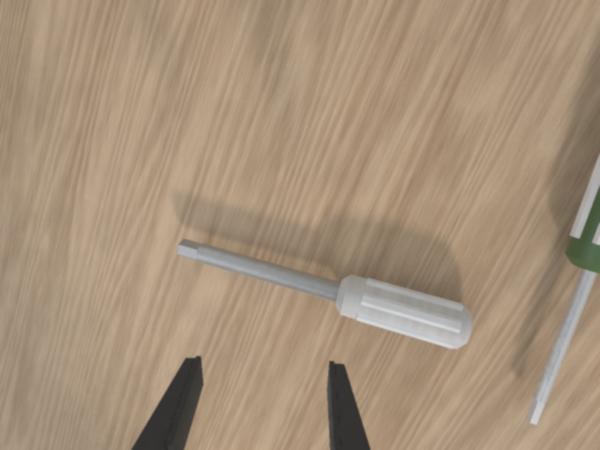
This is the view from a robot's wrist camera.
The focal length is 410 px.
[INFO] spatial distance the screwdriver seen at [353, 296] to pixel [251, 337]: 0.06m
[INFO] the screwdriver seen at [353, 296] range from camera: 0.16m
[INFO] nearer item, pixel [413, 366] vs pixel [437, 39]: pixel [437, 39]
[INFO] 3D dist pixel [413, 366] to pixel [253, 410]: 0.08m
